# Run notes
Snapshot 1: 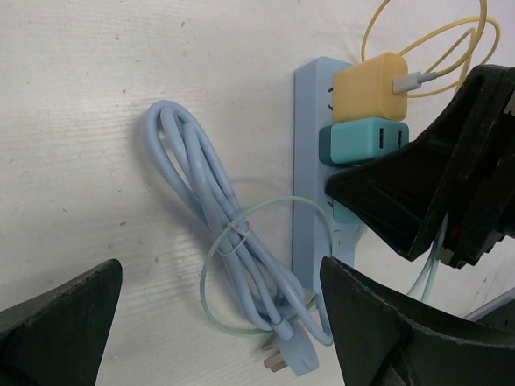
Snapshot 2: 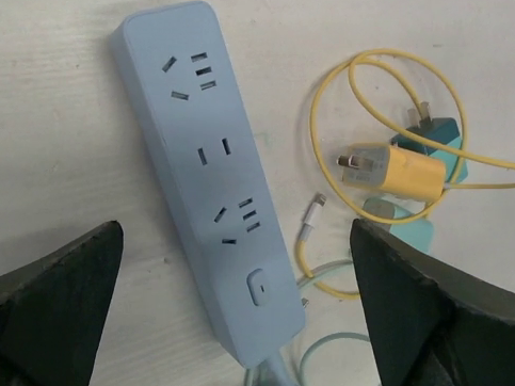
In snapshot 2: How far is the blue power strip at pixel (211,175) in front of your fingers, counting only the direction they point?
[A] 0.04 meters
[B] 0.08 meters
[A]
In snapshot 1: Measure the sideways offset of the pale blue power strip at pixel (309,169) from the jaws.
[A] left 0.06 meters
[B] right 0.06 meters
[B]
